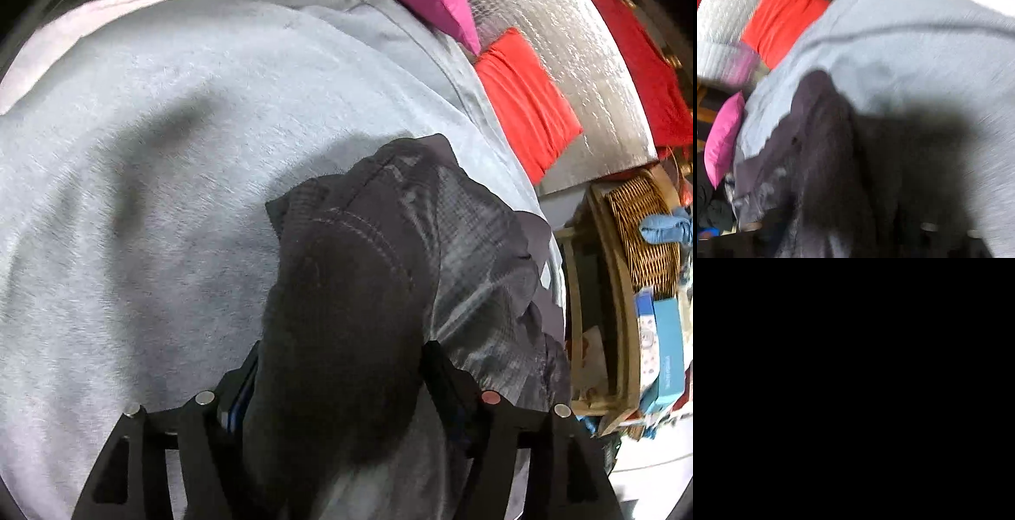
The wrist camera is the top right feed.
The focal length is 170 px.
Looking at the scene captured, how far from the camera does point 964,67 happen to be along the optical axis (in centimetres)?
12.5

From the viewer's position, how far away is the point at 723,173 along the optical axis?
0.602m

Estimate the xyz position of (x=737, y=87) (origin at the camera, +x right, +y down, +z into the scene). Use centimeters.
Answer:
(-77.6, -30.1, 91.6)

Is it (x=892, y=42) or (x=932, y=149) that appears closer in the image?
(x=932, y=149)

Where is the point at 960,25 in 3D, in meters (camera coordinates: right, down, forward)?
(0.116, -0.114, 0.134)

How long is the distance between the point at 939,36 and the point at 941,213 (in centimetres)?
17.0

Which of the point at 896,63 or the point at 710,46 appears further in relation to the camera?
the point at 710,46

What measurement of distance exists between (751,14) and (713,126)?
591 mm

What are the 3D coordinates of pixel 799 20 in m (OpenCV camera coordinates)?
(-0.205, -0.435, 0.547)

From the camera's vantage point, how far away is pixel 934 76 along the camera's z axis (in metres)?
0.147

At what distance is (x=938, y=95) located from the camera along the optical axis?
0.140 metres

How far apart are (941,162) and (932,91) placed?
0.211 feet

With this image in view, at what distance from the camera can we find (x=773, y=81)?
55.1cm

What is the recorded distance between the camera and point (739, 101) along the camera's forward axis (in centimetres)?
65.1

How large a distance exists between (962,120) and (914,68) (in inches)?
3.03

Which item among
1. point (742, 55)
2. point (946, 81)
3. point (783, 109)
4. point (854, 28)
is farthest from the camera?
point (742, 55)

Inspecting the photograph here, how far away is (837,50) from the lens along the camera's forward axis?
27.7 cm

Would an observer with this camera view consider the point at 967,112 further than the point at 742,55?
No

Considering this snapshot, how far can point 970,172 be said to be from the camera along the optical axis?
0.102 meters

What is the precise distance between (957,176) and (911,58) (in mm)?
129

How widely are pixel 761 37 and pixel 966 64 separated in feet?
2.712

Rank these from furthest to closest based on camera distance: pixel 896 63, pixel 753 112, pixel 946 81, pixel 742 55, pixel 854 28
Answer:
pixel 742 55 > pixel 753 112 > pixel 854 28 > pixel 896 63 > pixel 946 81

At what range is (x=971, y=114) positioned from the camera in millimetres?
114
